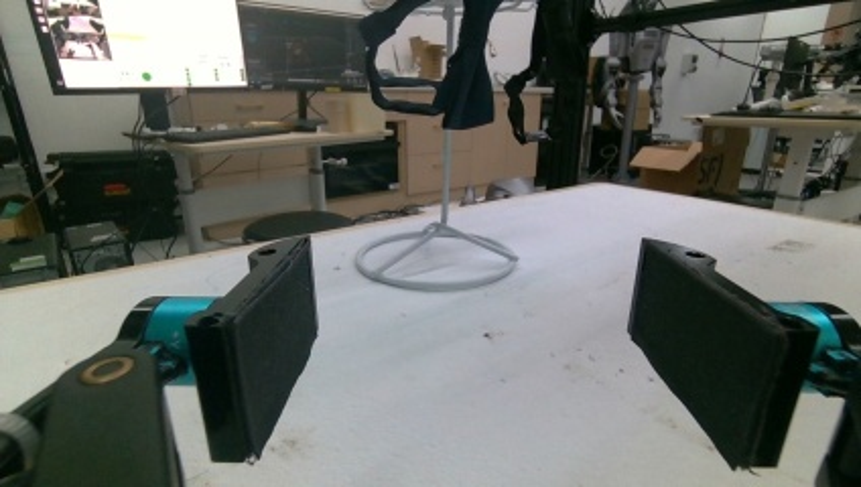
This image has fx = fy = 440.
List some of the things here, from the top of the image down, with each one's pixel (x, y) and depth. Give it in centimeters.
1. computer monitor: [86, 45], 129.1 cm
2. computer monitor: [283, 47], 178.1 cm
3. cardboard box: [429, 57], 316.5 cm
4. cardboard box: [644, 102], 350.8 cm
5. wooden drawer cabinet: [210, 108], 227.9 cm
6. black keyboard: [260, 130], 155.2 cm
7. white desk: [803, 132], 164.0 cm
8. wooden drawer cabinet: [482, 157], 342.2 cm
9. cardboard box: [709, 167], 218.1 cm
10. grey metal stand: [622, 175], 356.6 cm
11. white desk: [200, 210], 174.8 cm
12. cardboard box: [27, 222], 197.3 cm
13. black stool: [271, 228], 123.4 cm
14. white desk: [535, 376], 22.5 cm

